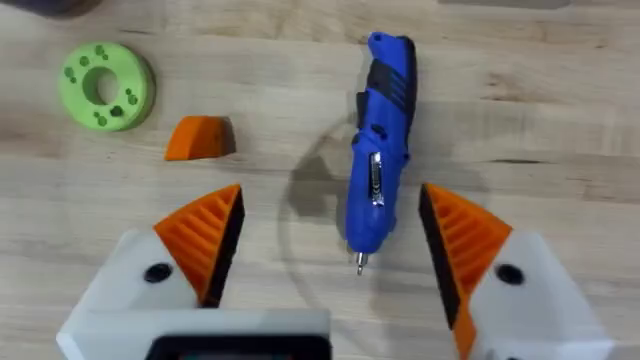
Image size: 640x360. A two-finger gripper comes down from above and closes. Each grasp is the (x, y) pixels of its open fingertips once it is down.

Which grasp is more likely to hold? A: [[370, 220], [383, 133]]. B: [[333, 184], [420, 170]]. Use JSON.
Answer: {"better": "B", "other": "too_narrow"}

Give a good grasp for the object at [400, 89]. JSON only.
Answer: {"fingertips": [[340, 142], [420, 149]]}

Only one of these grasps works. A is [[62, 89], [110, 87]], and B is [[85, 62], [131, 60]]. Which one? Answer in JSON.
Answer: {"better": "A", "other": "too_narrow"}

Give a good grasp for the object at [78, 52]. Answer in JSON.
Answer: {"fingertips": [[107, 137], [112, 94]]}

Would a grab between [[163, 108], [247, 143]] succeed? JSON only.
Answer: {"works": false, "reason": "slips"}

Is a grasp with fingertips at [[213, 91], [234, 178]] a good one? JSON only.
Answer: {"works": false, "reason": "misses"}

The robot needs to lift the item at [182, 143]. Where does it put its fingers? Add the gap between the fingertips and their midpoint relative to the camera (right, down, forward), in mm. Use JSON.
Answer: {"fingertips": [[150, 125], [235, 157]], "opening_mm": 80, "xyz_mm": [-115, -29, 320]}

